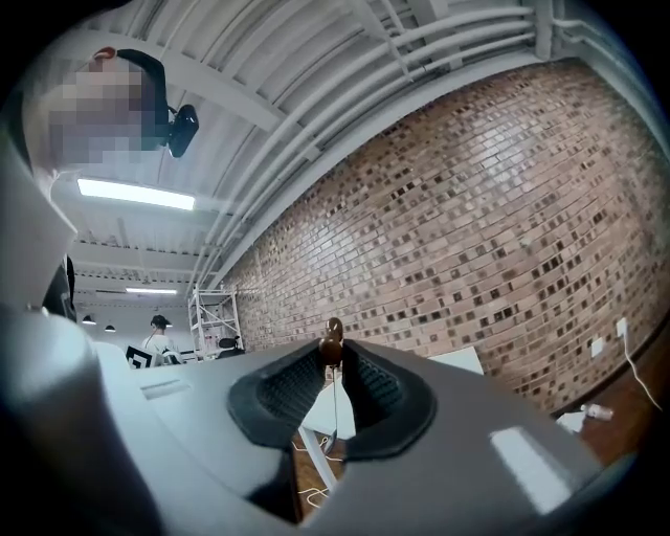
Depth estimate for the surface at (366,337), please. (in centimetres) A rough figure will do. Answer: It's about 101 centimetres away.
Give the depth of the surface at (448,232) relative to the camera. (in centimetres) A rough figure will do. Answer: The surface at (448,232) sits about 77 centimetres away.
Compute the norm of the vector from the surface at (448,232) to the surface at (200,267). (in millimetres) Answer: The distance is about 3894 millimetres.
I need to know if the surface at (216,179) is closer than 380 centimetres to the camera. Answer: yes
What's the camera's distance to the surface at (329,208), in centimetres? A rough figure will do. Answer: 129 centimetres.
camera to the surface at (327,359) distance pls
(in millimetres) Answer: Roughly 96 millimetres.
